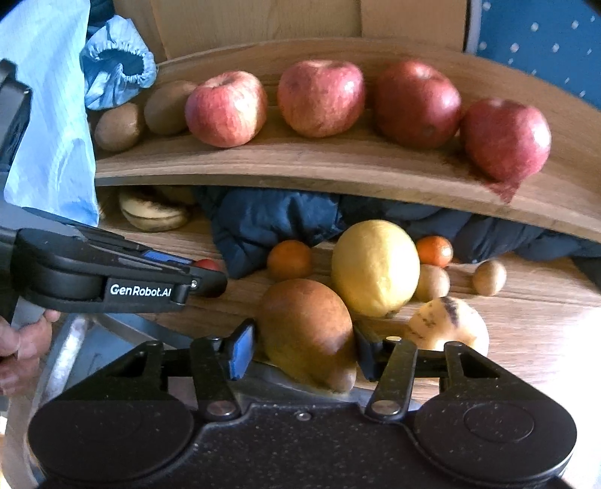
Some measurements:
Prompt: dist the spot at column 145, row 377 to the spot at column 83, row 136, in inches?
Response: 10.2 in

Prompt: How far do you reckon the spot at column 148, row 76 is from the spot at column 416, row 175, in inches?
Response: 10.2 in

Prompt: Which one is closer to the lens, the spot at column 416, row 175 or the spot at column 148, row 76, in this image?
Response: the spot at column 416, row 175

